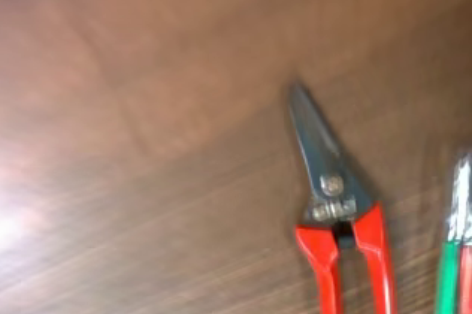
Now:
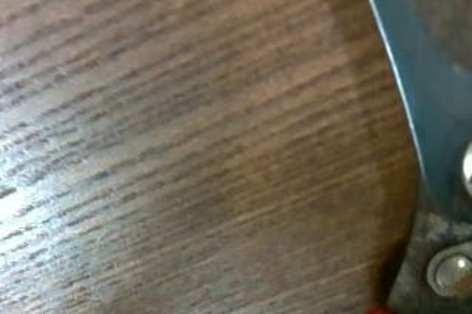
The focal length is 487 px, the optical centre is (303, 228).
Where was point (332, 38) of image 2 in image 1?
[286, 151]
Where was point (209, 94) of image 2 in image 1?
[251, 167]
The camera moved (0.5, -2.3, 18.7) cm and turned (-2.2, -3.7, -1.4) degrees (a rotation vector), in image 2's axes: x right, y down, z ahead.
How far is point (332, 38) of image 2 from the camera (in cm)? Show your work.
In image 1: (286, 151)
Lens distortion: small
With the camera's turn undone = (286, 151) rotated by (2.2, 3.7, 1.4) degrees = (320, 132)
Disparity in y = 132 - 38 = 94 px
Pixels from centre = 132 - 228 = -96 px
Depth = (focal length * move down - pixels from centre * move ahead) / disparity = (487 * (-2.3) - (-96) * 18.7) / 94 = (-1120.1 - (-1795.2)) / 94 = 675.1 / 94 = 7.2 cm
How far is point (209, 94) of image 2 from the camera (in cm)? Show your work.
In image 1: (251, 167)
Lens distortion: small
With the camera's turn undone = (251, 167) rotated by (2.2, 3.7, 1.4) degrees = (284, 147)
Disparity in x = 284 - 209 = 75 px
Pixels from centre = 284 - 303 = -19 px
Depth = (focal length * move right - pixels from centre * move ahead) / disparity = (487 * 0.5 - (-19) * 18.7) / 75 = (243.5 - (-355.3)) / 75 = 598.8 / 75 = 8.0 cm
